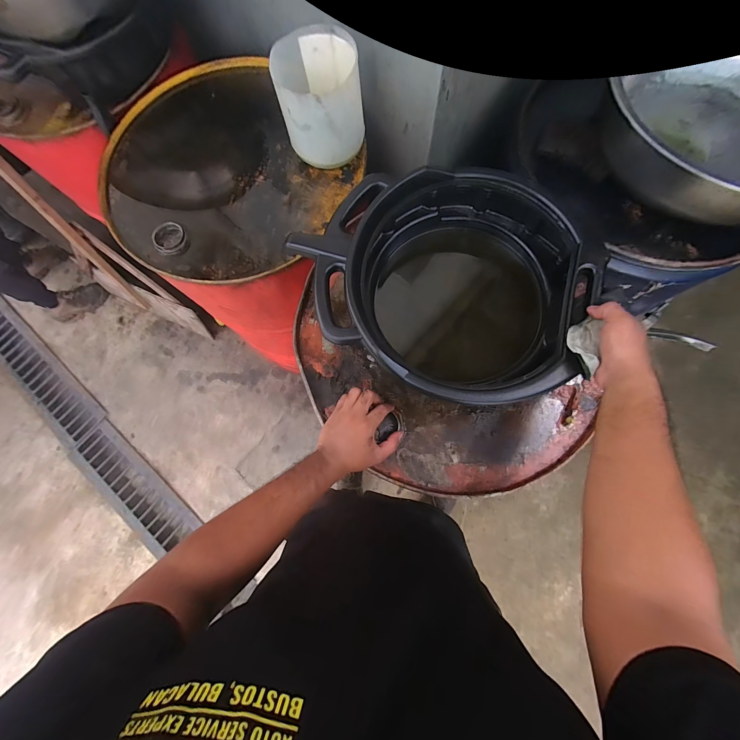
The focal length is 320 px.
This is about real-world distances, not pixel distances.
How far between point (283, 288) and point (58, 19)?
669 mm

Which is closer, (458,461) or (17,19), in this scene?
(458,461)

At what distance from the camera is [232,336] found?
1.556 m

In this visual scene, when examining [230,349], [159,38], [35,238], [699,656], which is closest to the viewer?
[699,656]

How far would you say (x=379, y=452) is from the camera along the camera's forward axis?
500mm

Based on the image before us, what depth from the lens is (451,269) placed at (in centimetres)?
140.3

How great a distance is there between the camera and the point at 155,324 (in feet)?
5.423

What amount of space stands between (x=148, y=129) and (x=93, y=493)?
151.0 centimetres

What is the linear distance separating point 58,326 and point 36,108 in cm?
122.9

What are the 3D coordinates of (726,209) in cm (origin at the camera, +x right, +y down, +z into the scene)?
(60.0, -27.0, 54.0)

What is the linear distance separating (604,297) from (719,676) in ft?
1.298

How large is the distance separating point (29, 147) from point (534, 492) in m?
2.069

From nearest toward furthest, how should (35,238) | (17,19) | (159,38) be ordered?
(17,19)
(159,38)
(35,238)

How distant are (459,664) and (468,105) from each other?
949 millimetres

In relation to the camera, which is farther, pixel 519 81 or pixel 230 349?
pixel 230 349

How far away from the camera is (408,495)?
1329 mm

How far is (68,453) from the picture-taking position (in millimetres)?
1507

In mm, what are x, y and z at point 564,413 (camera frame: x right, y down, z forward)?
(332, 74, 548)

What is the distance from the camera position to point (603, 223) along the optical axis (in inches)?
26.73

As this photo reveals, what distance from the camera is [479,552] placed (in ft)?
4.247

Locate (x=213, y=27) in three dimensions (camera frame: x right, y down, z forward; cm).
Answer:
(-41.0, -90.0, 84.1)

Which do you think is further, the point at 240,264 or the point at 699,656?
the point at 240,264

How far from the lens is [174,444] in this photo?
1457 mm
